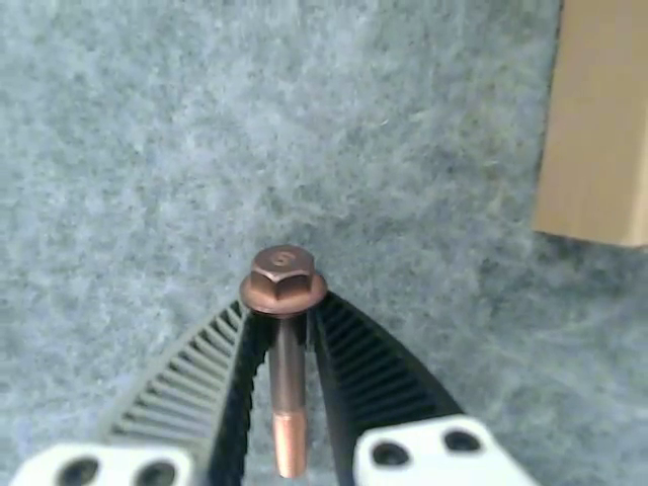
Prompt: For this image, is the copper bolt located at 288,349 less than 30 centimetres away from the camera?
Response: Yes

Prompt: How far from the camera would you say point 439,374 is?
Response: It's roughly 13.5 centimetres from the lens.

Prompt: Please report the distance between the lens and point 303,385.
Response: The camera is 12.3 centimetres from point 303,385.

Prompt: i need the depth for point 29,352
Response: Maybe 12.8 centimetres.

Prompt: What's the z-distance of point 545,410 from the camera?
Response: It's roughly 13.8 centimetres from the lens.

Prompt: For this image, determine the depth of point 42,353.
Response: Point 42,353 sits about 12.8 centimetres away.

Prompt: Estimate the distance between the camera and point 321,44.
Response: The depth is 12.0 centimetres.

Prompt: distance camera point 122,205
Response: 12.4 centimetres or so.

